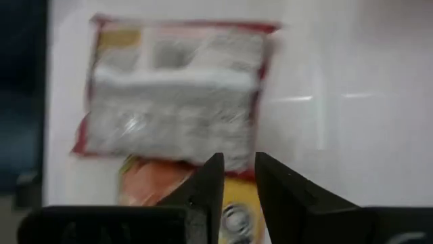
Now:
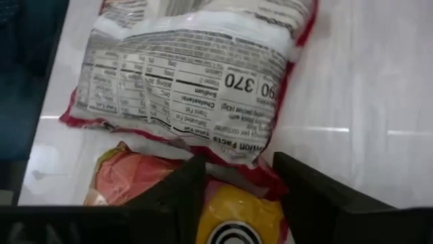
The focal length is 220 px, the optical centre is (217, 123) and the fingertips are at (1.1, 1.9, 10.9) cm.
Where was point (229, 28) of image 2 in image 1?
[213, 83]
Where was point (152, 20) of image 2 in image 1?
[148, 73]
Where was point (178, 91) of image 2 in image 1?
[182, 128]
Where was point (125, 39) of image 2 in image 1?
[127, 85]
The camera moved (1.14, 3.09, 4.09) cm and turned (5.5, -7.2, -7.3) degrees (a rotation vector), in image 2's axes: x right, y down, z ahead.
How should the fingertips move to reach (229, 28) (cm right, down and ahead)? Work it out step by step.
Same point in image 1: (213, 83)
Lens distortion: small
Without the rotation = (213, 83) rotated by (-5.5, 7.2, 7.3) degrees = (244, 106)
Shift in y = 106 - 28 = 78 px
Pixels from centre = 106 - 123 = -17 px
Depth = (focal length * move down - pixels from centre * move ahead) / shift = (220 * 3.09 - (-17) * 4.09) / 78 = (679.8 - (-69.53)) / 78 = 749.33 / 78 = 9.6 cm
Right of the camera = (x - centre x) * depth / focal length = (229 - 217) * 9.6 / 220 = 0.5 cm
Down from the camera = (y - centre y) * depth / focal length = (28 - 123) * 9.6 / 220 = -4.1 cm
From the fingertips = (right, down, depth) - fingertips = (0.5, -4.1, 9.6) - (1.1, 1.9, 10.9) = (-0.6, -6.0, -1.3) cm
If I closed now, would that point be between the fingertips? no
